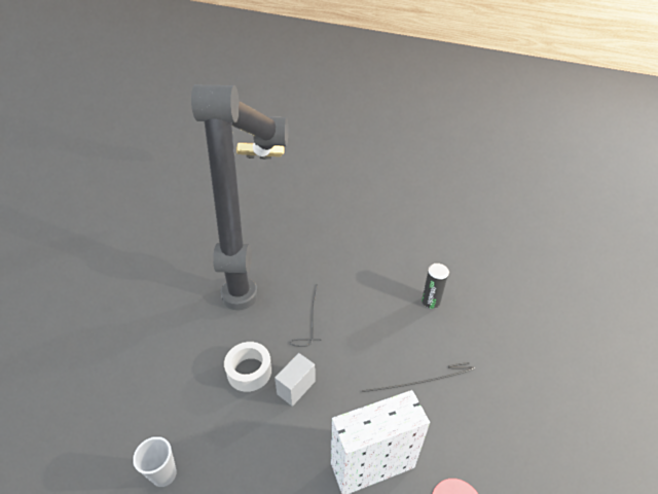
How far from the camera would you say pixel (x=507, y=491) is, in centimeters? Return JSON.
Answer: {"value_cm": 95.3}
58 cm: is the block at (x=295, y=379) farther than that from the camera? Return JSON.
Answer: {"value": true}
Compute the depth of the can at (x=434, y=285) in camera coordinates. Report lengths in centimeters. Return JSON.
Answer: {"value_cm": 123.1}
What distance is the cup at (x=154, y=459) from the camera at, in centimeters? Return JSON.
Answer: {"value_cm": 96.3}
Could you check if pixel (x=256, y=132) is closer to the camera than 200 cm? Return JSON.
Answer: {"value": true}
